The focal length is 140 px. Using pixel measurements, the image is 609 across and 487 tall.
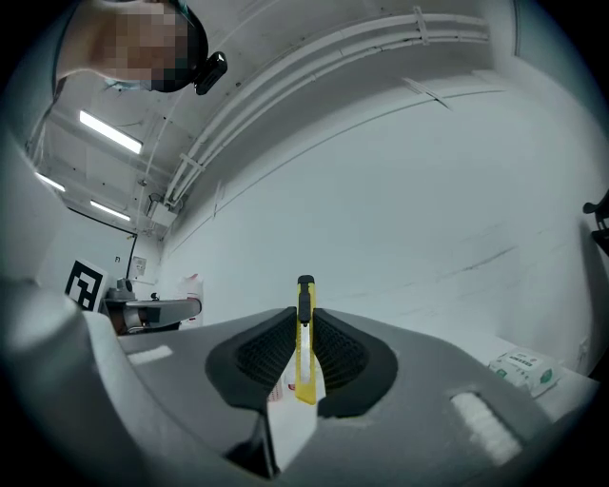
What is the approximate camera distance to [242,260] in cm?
102.6

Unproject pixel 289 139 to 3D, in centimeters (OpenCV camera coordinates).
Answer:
(-15.4, -100.6, 125.0)

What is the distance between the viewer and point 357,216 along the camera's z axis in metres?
0.664

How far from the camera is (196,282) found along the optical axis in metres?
1.250

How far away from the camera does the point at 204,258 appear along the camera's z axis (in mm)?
1420

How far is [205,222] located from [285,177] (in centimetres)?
137.9

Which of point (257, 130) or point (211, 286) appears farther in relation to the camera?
point (257, 130)

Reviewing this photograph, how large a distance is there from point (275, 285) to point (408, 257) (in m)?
0.685

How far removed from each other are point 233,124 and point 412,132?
1553 mm

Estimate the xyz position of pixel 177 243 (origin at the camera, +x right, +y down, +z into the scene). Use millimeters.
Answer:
(-2603, 49, 2361)

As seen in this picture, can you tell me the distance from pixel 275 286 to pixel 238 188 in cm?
116.6

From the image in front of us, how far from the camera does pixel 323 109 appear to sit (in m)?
1.156

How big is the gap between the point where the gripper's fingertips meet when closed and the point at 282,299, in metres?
0.710

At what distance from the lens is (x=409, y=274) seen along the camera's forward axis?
1.569 ft

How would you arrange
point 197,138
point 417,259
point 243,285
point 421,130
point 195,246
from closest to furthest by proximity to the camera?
point 417,259
point 421,130
point 243,285
point 197,138
point 195,246

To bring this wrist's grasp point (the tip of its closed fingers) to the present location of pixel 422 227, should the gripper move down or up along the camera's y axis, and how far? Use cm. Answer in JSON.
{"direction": "up", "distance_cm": 10.6}

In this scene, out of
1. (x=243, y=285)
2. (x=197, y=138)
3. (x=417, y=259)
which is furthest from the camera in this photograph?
(x=197, y=138)

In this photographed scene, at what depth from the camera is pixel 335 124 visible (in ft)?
3.252

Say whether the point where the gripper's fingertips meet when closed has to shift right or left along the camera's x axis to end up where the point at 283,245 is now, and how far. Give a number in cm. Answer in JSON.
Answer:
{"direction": "left", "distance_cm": 12.7}

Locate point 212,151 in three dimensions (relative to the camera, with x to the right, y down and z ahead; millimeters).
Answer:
(-1106, -1064, 1381)

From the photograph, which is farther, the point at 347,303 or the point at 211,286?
the point at 211,286

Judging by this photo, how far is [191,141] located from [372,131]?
2782 mm

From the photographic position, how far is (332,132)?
0.921 m

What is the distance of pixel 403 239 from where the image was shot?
52.5 cm

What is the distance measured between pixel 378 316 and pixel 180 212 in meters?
4.125

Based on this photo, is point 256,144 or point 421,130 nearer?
point 421,130

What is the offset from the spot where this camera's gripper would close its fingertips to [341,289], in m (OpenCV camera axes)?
(0.166, 0.165, 0.502)
